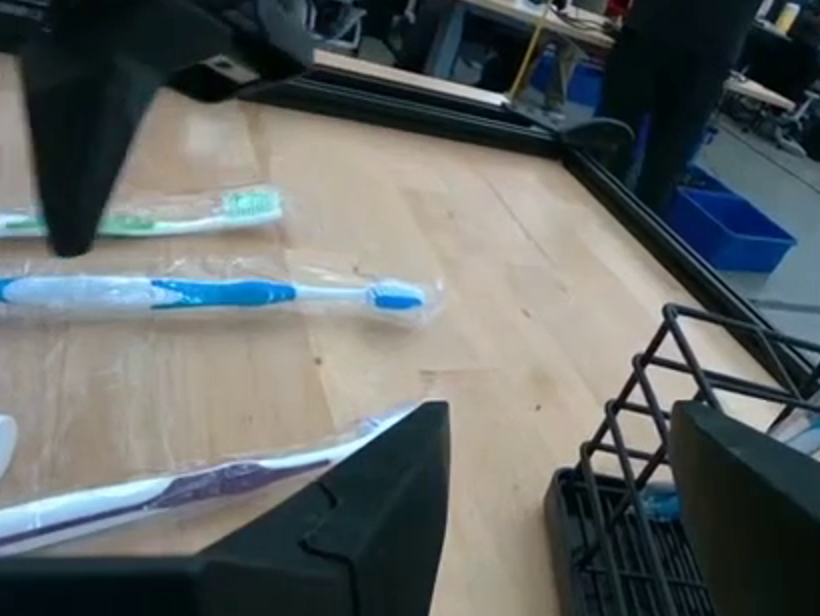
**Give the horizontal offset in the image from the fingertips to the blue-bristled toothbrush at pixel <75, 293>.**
182 millimetres to the left

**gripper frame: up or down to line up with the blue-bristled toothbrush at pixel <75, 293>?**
down

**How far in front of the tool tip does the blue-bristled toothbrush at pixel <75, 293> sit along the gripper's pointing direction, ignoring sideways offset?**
about 149 millimetres

